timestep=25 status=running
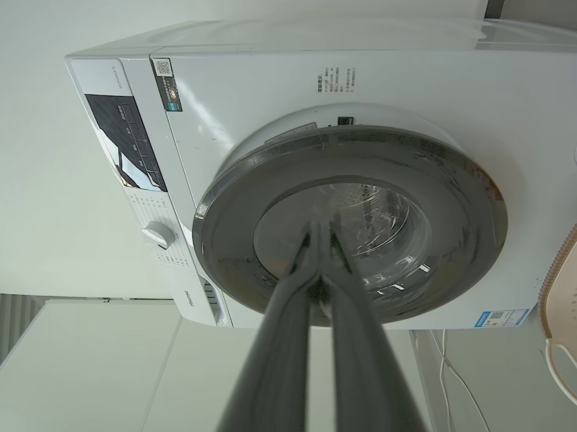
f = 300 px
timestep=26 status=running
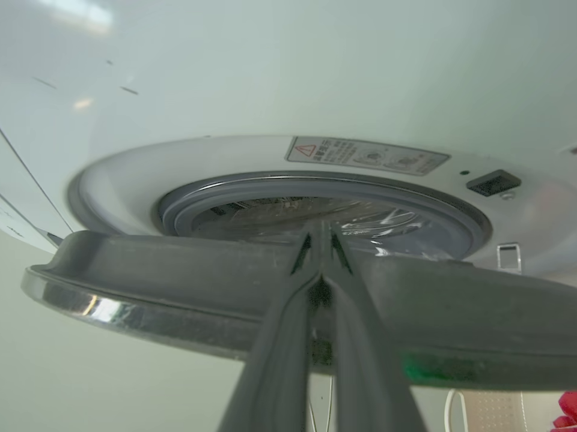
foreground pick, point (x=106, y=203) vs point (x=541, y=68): point (x=541, y=68)
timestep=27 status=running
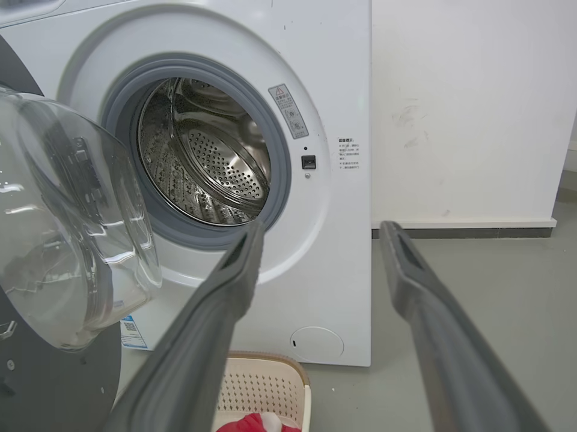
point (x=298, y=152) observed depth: 18.7 inches
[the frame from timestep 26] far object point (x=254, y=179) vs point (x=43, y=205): point (x=43, y=205)
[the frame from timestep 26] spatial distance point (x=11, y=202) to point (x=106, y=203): 2.7 inches
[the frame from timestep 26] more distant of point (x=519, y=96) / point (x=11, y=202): point (x=11, y=202)
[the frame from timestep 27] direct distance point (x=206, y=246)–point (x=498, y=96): 37.9 inches
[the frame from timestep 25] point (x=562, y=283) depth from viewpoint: 17.0 inches
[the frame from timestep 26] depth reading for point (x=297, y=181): 7.7 inches
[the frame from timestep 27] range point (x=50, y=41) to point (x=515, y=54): 43.8 inches
